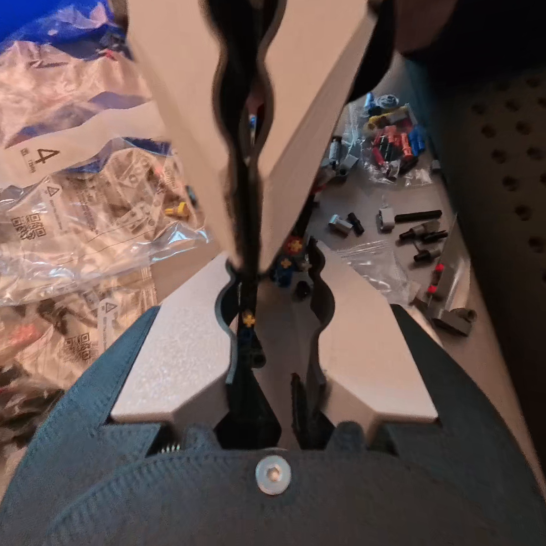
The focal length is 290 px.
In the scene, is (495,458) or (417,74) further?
(417,74)

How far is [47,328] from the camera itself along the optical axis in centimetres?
18.6

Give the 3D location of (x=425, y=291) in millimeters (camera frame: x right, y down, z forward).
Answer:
(98, 12, 184)

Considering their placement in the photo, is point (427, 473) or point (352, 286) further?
point (352, 286)

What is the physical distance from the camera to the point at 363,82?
98mm

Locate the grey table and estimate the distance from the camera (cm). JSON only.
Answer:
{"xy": [412, 199], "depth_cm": 20.7}

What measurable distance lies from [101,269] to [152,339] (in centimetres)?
15.0

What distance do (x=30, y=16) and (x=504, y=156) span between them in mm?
429

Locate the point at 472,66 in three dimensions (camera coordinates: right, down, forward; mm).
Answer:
(142, -148, 205)

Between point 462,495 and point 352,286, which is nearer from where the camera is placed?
point 462,495

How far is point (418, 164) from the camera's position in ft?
0.71

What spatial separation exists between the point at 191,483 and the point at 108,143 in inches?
9.88

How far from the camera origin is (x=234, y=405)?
0.09 m

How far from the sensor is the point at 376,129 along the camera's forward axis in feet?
0.74

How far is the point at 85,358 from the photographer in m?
0.18

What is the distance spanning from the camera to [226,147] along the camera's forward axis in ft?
0.22

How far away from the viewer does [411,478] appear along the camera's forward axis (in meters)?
0.05

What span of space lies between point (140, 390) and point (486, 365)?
0.607 ft
